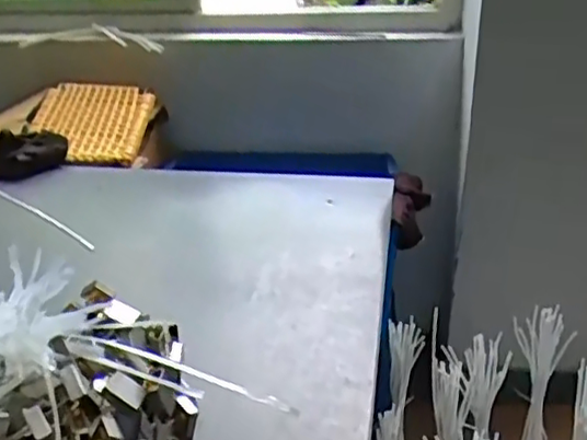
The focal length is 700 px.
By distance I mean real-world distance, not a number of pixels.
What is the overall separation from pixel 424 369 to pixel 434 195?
41.0cm

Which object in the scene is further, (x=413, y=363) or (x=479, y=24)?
(x=413, y=363)

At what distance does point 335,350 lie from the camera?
84.4 centimetres

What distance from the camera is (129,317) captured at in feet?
2.374

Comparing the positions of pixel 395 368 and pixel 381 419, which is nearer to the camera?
pixel 381 419

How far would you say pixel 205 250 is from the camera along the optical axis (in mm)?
1010

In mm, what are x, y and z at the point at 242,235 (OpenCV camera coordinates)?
(-77, 24, 1061)

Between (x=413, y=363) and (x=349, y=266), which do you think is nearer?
(x=349, y=266)

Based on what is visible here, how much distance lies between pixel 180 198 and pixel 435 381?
54.7 centimetres

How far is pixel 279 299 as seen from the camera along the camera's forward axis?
940 millimetres

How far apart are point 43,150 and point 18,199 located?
178 millimetres

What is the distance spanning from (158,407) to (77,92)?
4.279 feet

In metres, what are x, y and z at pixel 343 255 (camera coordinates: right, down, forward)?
(0.075, 0.054, 1.059)

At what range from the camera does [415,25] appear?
2.006 meters

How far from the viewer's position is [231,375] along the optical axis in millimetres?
777

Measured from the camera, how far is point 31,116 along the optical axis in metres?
1.660

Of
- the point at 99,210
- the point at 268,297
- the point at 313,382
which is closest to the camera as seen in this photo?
the point at 313,382

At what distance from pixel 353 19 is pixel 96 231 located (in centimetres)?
165.5

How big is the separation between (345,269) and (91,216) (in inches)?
18.69

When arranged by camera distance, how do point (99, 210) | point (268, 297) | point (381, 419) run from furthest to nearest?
point (99, 210), point (381, 419), point (268, 297)

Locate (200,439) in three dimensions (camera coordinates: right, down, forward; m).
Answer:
(-0.093, 0.221, 0.706)

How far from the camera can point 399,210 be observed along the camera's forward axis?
1.446 m

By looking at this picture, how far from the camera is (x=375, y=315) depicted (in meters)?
0.907
